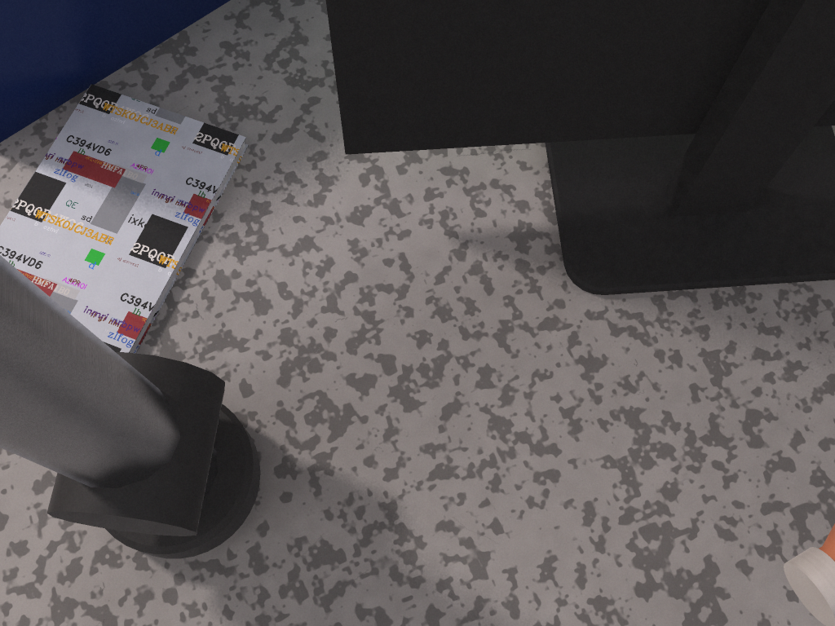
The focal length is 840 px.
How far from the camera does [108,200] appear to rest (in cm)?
61.1

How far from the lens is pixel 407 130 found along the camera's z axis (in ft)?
1.741

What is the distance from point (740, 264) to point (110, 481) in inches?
17.29

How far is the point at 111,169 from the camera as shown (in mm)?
621

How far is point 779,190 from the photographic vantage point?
62.2 centimetres

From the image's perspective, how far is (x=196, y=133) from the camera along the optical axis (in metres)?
0.633

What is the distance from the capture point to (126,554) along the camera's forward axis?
1.741ft

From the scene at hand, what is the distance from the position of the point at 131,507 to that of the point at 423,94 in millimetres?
280

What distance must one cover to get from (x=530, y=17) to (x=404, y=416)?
0.265m

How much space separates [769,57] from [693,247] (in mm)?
179

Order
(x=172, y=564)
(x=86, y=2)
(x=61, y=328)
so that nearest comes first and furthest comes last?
(x=61, y=328) → (x=172, y=564) → (x=86, y=2)

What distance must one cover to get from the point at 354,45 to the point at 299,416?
245 mm

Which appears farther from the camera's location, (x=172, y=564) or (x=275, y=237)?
(x=275, y=237)

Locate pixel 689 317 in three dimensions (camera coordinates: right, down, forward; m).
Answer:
(0.192, 0.003, 0.594)

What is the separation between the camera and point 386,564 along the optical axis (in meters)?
0.530

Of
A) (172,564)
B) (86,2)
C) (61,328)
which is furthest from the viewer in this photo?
(86,2)

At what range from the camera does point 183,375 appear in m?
0.446

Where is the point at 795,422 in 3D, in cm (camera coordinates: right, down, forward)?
(25.4, 7.4, 56.7)

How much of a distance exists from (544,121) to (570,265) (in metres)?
0.112

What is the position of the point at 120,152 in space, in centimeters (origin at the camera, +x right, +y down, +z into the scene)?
(-22.1, -12.0, 62.6)

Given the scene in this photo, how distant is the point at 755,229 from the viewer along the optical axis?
0.609 meters

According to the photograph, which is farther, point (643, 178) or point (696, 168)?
point (643, 178)
